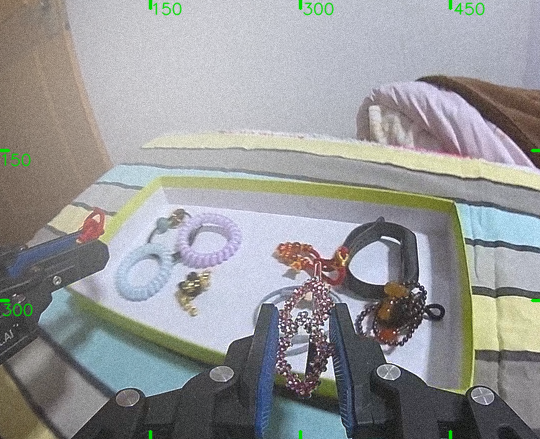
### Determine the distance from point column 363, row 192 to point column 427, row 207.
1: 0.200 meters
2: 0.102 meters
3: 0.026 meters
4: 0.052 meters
4

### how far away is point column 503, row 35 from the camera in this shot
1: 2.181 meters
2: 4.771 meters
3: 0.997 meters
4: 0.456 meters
3

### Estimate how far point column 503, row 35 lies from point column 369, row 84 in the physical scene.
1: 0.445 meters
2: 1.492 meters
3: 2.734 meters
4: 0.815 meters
4

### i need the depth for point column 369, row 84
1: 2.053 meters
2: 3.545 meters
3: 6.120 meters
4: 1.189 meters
4

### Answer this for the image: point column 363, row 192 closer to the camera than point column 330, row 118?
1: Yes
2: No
1

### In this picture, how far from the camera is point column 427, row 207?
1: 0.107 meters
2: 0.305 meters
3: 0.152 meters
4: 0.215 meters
4

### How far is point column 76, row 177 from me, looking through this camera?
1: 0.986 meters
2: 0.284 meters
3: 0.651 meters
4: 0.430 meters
1

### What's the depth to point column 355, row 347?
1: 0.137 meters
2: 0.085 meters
2

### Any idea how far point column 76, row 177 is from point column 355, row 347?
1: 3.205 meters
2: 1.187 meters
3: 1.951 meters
2

